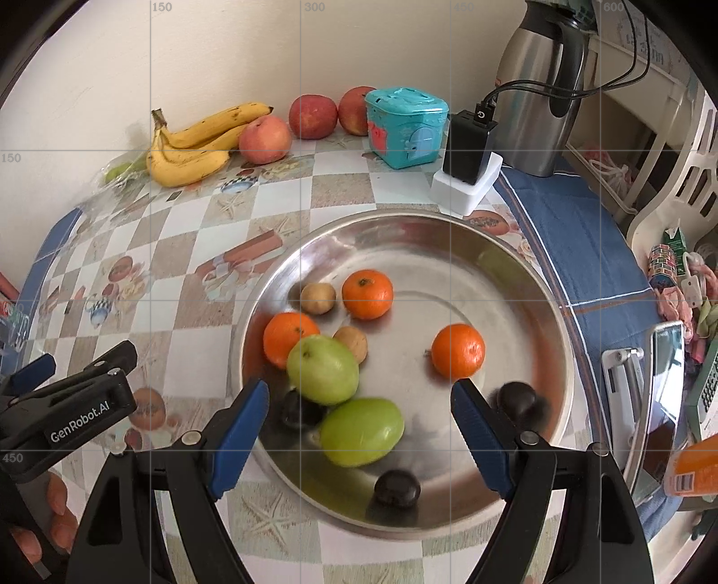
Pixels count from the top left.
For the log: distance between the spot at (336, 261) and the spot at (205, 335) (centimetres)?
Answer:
12.9
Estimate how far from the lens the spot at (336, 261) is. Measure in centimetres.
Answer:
22.2
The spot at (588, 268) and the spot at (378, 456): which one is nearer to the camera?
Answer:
spot at (378, 456)
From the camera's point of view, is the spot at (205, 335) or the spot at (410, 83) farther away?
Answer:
spot at (410, 83)
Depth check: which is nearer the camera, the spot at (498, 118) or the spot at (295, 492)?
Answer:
spot at (295, 492)
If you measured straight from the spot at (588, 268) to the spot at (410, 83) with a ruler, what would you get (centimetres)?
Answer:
39.0
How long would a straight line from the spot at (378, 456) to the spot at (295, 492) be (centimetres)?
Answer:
5.2
